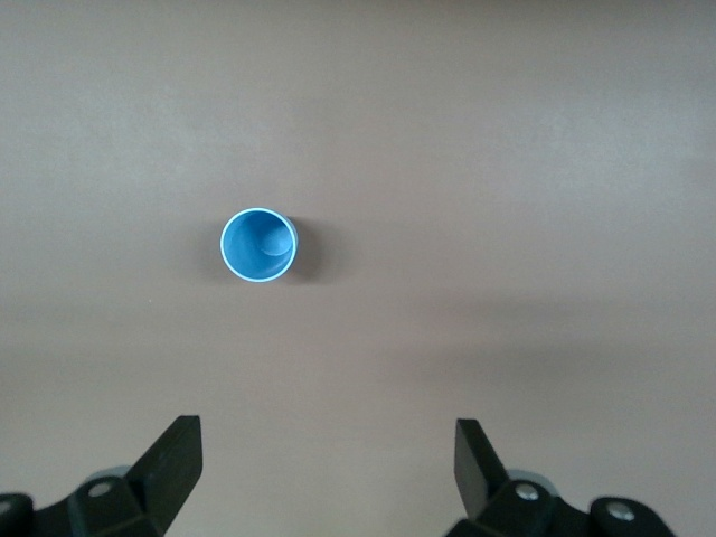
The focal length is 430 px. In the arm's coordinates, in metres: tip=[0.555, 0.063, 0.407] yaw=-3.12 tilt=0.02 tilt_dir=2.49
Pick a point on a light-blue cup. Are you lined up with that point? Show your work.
Light-blue cup: at (260, 239)
Going straight down, the gripper lands at: (343, 274)
Error right in the picture ≈ -0.107 m
Error up in the picture ≈ 0.047 m
Picture right, in the arm's axes = (cos(yaw), sin(yaw)) = (cos(-3.12), sin(-3.12)) = (-1.000, -0.022)
Picture up, in the arm's axes = (-sin(yaw), cos(yaw)) = (0.022, -1.000)
Move = error right × picture right + error up × picture up = -0.107 × (-1.000, -0.022) + 0.047 × (0.022, -1.000) = (0.108, -0.045) m
Target = tip + move = (0.555, 0.063) + (0.108, -0.045) = (0.663, 0.018) m
Distance to move = √(0.108² + (-0.045)²) = 0.117 m
Lined up (within 0.02 m)? 0.117 ≥ 0.02, so no
